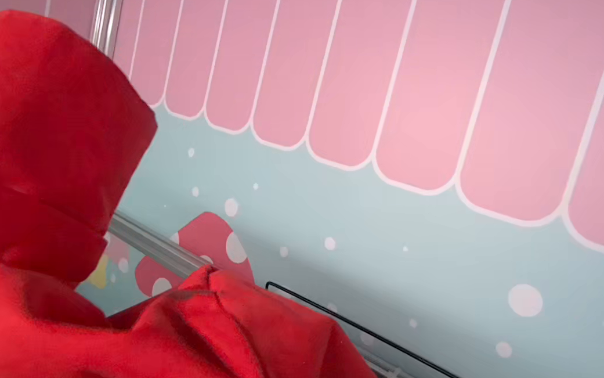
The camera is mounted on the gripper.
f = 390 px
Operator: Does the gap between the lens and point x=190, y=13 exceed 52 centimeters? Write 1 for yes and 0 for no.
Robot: 1
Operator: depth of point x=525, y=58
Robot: Depth: 40.9 centimeters.
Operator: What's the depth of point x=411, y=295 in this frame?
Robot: Looks like 46.9 centimeters.
